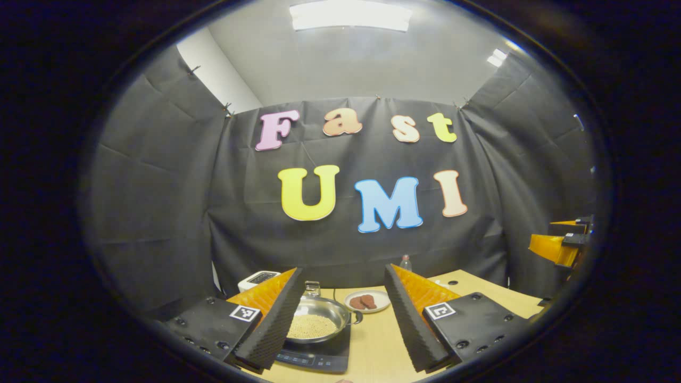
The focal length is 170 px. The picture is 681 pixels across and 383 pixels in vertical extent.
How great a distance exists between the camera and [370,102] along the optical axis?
1.10 meters

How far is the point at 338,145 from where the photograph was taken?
1.02 metres

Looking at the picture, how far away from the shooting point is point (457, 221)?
87.0cm

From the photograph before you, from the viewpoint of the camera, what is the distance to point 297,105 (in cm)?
111.9

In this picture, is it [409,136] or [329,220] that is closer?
[329,220]

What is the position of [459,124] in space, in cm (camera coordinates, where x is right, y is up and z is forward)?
(97.4, 64.6, 102.0)

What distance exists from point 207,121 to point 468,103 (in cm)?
226.4

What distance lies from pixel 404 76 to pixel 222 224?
9.871 ft

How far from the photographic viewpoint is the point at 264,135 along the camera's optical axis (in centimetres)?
105.6

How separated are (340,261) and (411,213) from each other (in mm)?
508

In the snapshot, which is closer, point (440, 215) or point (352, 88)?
point (440, 215)

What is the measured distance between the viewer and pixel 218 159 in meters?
0.99

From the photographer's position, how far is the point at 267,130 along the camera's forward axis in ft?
3.49

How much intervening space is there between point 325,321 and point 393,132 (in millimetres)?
1211

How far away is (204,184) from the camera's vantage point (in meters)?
0.88

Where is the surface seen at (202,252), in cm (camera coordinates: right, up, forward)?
(-84.0, -40.2, 72.8)

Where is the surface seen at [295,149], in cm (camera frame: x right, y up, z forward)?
(-28.4, 32.7, 101.8)

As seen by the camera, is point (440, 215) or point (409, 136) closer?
point (440, 215)

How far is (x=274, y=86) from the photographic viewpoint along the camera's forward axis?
6.976 feet

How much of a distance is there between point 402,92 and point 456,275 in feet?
9.47

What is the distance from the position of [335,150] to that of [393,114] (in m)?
0.55
